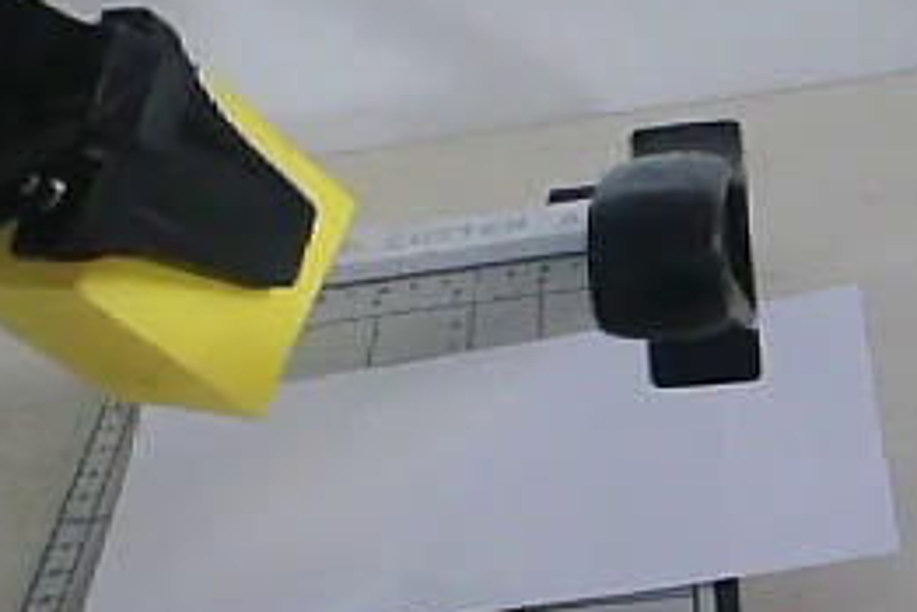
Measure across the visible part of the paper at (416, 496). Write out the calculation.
Actual size ≈ 20.4 cm
Opposite edges: (103, 550), (876, 418)
Size in the image = √((876 − 103)² + (550 − 418)²) = 784 px
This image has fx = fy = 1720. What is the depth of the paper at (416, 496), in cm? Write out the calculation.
Distance from the camera = focal length × actual size ÷ size in the image = 1720 × 20.4 ÷ 784 = 44.8 cm
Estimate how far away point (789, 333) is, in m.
0.47
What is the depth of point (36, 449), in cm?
57.5
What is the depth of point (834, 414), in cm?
43.7
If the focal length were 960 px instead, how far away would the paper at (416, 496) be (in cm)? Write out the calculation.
Distance from the camera = focal length × actual size ÷ size in the image = 960 × 20.4 ÷ 784 = 25.0 cm
